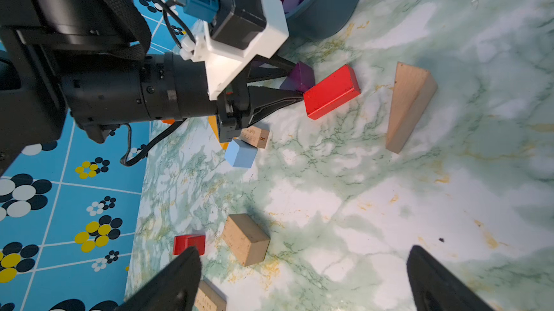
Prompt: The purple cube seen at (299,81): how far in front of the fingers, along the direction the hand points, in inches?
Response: Approximately 7.4 in.

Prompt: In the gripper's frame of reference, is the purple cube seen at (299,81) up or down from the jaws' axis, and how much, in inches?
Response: 1.2 in up.

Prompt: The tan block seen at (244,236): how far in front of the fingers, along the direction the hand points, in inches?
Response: Approximately 4.2 in.

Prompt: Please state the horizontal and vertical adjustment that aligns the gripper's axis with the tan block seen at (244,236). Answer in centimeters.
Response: 6.2 cm to the left, 11.7 cm down.

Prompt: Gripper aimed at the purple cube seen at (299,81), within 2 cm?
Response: No.

